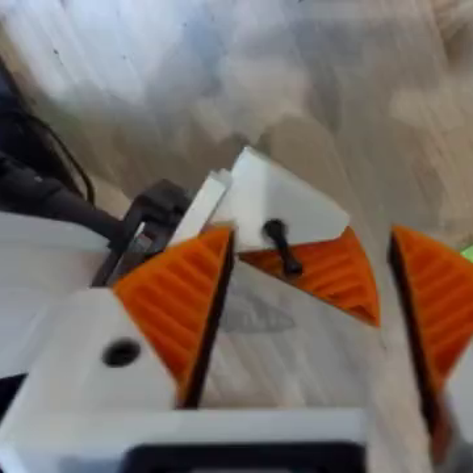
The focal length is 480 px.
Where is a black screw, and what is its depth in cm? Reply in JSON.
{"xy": [281, 247], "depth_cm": 20.2}
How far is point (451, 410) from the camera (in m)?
0.103
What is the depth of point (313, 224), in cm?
20.3
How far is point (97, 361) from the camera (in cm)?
11.1
